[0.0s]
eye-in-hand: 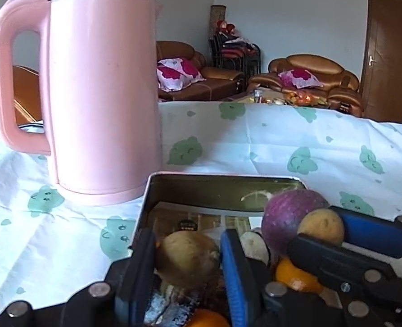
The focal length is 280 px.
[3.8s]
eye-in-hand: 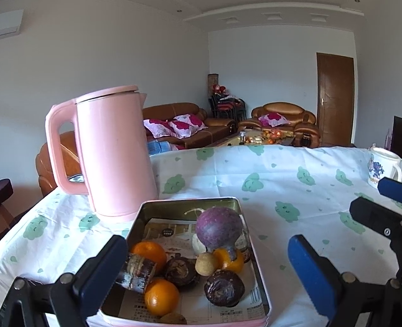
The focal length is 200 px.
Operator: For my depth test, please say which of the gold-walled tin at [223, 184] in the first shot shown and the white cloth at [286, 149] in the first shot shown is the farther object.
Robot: white cloth
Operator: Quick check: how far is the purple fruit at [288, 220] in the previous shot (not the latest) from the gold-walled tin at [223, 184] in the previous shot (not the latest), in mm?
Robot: 107
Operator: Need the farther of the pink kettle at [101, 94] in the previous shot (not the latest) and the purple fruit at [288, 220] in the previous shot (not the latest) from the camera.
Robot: pink kettle
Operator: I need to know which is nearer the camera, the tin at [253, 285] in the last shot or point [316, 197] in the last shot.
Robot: tin at [253, 285] in the last shot
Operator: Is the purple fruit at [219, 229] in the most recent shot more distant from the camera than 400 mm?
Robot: No.
